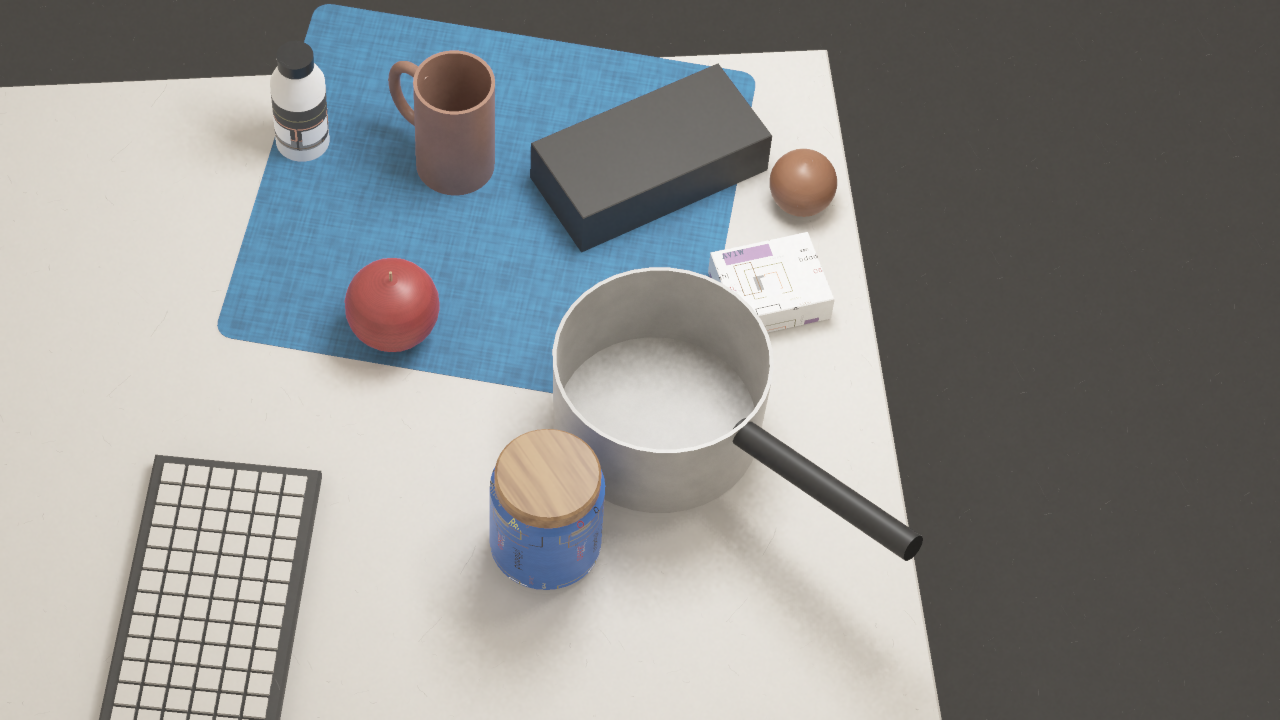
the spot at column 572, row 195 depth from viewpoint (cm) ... 224
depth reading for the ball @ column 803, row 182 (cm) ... 225
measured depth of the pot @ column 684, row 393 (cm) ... 219
